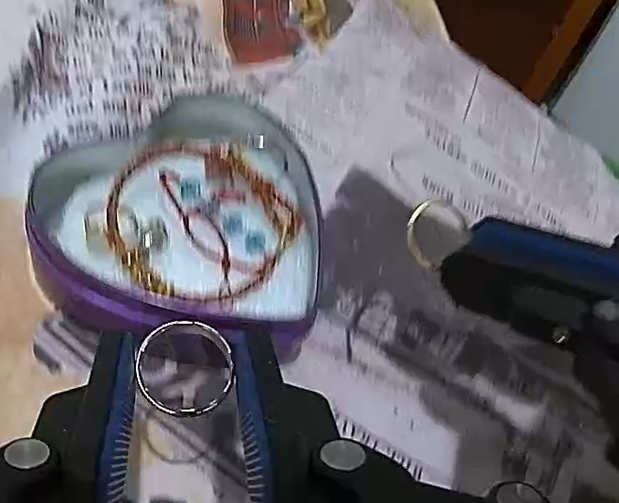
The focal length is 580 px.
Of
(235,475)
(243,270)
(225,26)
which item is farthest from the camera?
(225,26)

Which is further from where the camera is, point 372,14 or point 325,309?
point 372,14

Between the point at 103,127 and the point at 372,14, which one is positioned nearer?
the point at 103,127

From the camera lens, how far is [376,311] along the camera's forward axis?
21.3cm

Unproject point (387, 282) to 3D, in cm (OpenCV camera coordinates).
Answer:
(3.0, 1.2, 22.2)

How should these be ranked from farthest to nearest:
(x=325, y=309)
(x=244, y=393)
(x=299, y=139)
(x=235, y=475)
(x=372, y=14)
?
(x=372, y=14) → (x=299, y=139) → (x=325, y=309) → (x=235, y=475) → (x=244, y=393)

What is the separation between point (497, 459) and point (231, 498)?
92 mm

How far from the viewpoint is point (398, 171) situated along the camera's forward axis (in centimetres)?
25.9

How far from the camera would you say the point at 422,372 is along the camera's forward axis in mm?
201

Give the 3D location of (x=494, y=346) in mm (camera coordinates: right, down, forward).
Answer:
(72, 37, 215)

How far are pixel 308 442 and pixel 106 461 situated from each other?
0.103ft

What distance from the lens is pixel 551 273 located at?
0.454 feet

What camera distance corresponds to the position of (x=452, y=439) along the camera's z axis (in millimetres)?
189

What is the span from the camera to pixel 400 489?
3.05 inches

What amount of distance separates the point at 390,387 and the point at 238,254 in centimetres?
7.0

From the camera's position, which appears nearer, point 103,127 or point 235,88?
point 103,127

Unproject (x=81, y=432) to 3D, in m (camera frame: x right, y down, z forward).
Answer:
(-0.035, 0.030, 0.085)

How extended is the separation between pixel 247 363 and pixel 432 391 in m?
0.108

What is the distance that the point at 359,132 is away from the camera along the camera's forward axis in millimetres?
268

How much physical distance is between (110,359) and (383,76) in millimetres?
239

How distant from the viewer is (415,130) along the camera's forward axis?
277 mm

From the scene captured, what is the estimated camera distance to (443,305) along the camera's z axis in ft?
0.726

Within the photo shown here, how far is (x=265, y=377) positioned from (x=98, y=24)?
226 mm
